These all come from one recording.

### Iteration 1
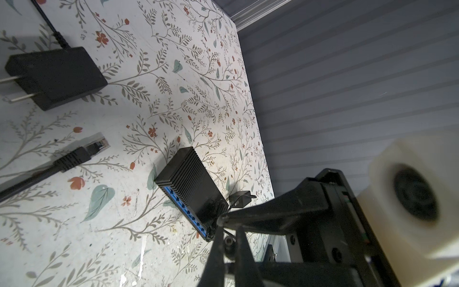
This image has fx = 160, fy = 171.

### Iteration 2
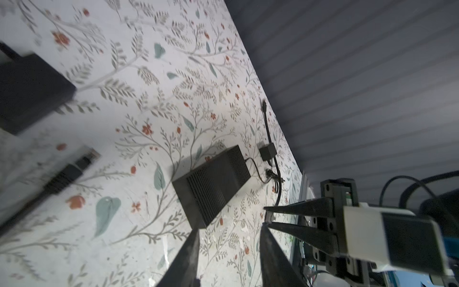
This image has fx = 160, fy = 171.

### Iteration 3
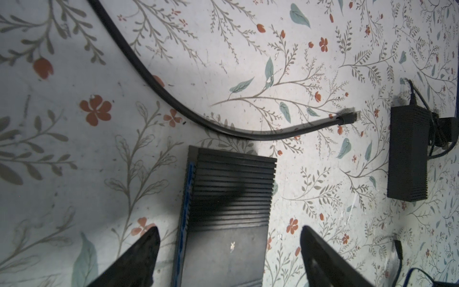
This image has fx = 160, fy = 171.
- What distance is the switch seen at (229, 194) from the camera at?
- 113 millimetres
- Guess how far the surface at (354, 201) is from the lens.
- 225 millimetres
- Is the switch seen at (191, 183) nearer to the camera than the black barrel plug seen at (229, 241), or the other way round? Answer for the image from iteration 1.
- the black barrel plug
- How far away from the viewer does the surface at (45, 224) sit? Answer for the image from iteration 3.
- 92 millimetres
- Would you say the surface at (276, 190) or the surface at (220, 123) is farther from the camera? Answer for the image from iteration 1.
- the surface at (276, 190)
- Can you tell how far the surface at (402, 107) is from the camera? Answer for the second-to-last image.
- 473 millimetres
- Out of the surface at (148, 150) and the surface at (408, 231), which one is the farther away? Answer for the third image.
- the surface at (408, 231)
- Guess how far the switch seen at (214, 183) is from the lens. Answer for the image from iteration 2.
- 234 millimetres
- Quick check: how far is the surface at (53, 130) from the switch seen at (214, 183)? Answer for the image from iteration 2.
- 174 millimetres
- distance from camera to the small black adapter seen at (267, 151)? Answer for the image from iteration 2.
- 427 millimetres
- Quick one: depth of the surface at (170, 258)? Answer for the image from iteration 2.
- 186 millimetres
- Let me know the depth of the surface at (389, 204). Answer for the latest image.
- 269 millimetres
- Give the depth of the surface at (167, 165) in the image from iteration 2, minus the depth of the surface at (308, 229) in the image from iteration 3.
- 126 millimetres
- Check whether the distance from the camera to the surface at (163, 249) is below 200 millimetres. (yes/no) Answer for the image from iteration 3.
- yes
